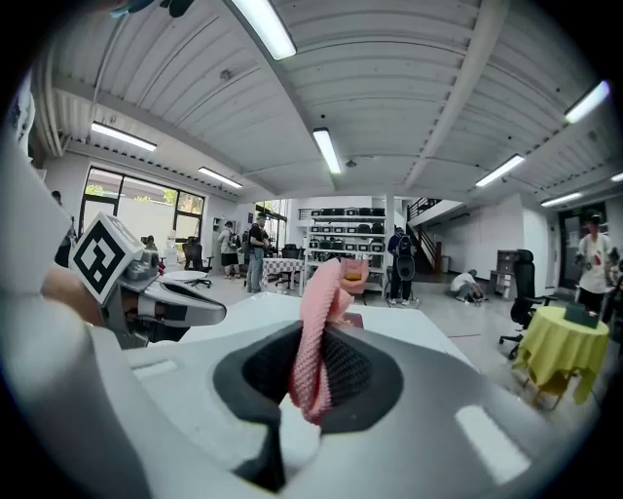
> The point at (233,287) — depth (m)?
3.372
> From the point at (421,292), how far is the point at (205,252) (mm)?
6356
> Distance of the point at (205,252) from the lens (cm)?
403.1
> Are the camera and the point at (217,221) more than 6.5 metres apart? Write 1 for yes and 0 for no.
0
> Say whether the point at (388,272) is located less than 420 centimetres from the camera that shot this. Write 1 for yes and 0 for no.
1
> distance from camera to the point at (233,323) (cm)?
43.9
